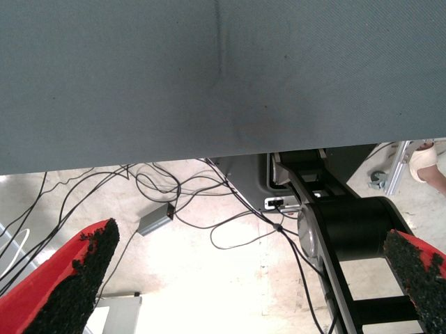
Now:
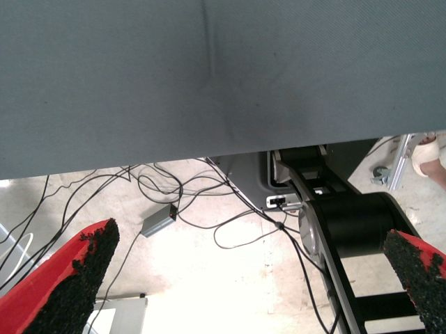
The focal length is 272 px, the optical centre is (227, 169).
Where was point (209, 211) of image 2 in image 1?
[206, 211]
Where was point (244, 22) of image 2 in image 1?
[257, 24]
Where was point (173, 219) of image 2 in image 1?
[170, 218]
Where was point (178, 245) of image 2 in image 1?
[174, 244]
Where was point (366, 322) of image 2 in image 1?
[364, 326]
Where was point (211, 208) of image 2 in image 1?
[208, 208]
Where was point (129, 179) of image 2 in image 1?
[127, 177]
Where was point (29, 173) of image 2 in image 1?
[34, 169]
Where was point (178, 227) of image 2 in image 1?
[174, 227]
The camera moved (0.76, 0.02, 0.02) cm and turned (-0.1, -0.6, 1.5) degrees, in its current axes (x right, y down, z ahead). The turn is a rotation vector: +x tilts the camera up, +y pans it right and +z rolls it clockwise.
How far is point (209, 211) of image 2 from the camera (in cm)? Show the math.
Same point in image 1: (206, 211)
Lens distortion: small
Corrected for the turn = (206, 211) rotated by (0.1, 0.6, -1.5) degrees = (210, 211)
Parallax in x = 210 − 209 = 1 px, too small to triangulate
Estimated depth ≈ 140.6 cm
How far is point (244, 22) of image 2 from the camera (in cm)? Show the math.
Same point in image 1: (257, 24)
Lens distortion: small
Corrected for the turn = (257, 24) rotated by (0.1, 0.6, -1.5) degrees = (256, 22)
Parallax in x = 256 − 244 = 12 px
Pixels from centre = 256 − 227 = 29 px
Depth = (focal length × move right − pixels from centre × move ahead) ÷ parallax = (272 × 0.76 − 29 × 0.02) ÷ 12 = (206.72 − 0.58) ÷ 12 = 206.14 ÷ 12 = 17.2 cm
